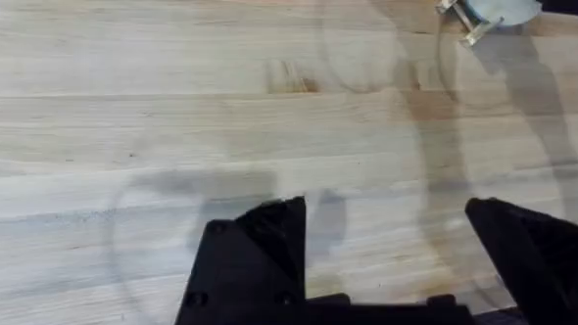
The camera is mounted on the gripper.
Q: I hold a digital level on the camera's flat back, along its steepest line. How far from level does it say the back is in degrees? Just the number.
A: 13
